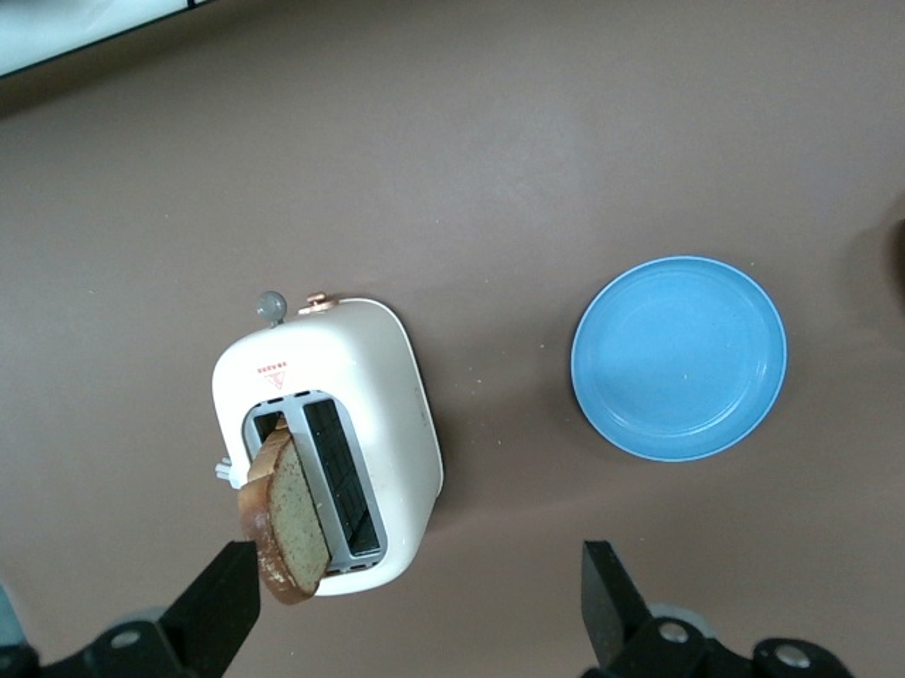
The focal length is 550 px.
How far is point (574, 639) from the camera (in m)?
0.607
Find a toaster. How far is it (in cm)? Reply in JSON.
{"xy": [334, 370], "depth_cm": 40.6}
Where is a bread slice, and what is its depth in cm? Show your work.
Pixel: (280, 521)
Edge pixels: (258, 455), (306, 597)
Apparent span = sqrt((306 - 258)^2 + (597 - 455)^2) = 150 px
Actual span ≈ 10.4 cm
Distance from the camera = focal length * actual span / apparent span = 550 * 10.4 / 150 = 38.1 cm
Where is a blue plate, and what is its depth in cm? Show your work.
Pixel: (680, 342)
Edge pixels: (571, 359), (785, 359)
Apparent span = 785 - 571 = 214 px
Actual span ≈ 19.9 cm
Distance from the camera = focal length * actual span / apparent span = 550 * 19.9 / 214 = 51.1 cm
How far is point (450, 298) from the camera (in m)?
0.549
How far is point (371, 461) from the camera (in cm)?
41.4
